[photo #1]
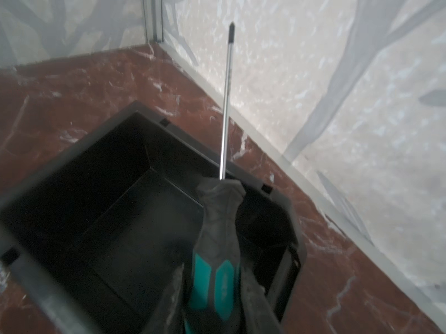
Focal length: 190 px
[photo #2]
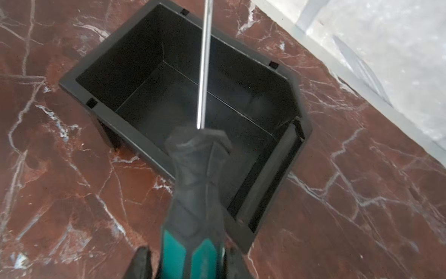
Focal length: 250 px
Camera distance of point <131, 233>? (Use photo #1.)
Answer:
Approximately 16.9 centimetres.
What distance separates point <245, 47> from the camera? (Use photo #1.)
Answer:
Approximately 27.6 centimetres.
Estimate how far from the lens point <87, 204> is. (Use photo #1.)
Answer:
Approximately 14.8 centimetres.
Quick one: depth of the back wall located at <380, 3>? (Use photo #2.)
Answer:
Approximately 28.1 centimetres.
